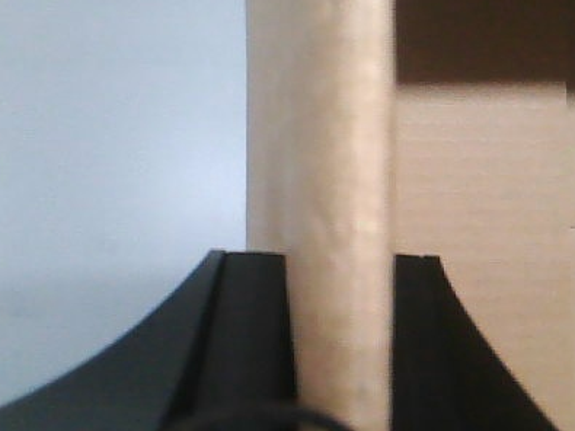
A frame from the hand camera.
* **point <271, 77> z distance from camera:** 120 millimeters
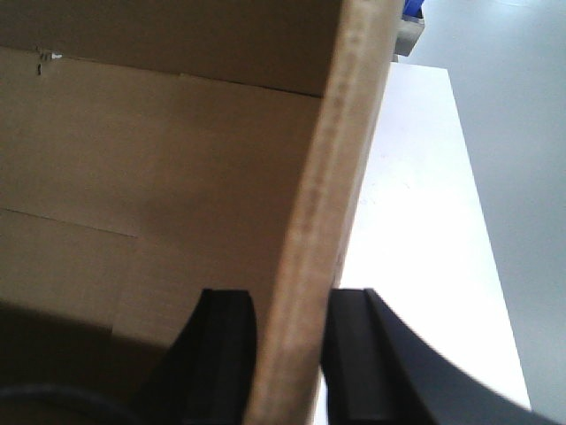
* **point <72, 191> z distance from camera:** 331 millimeters
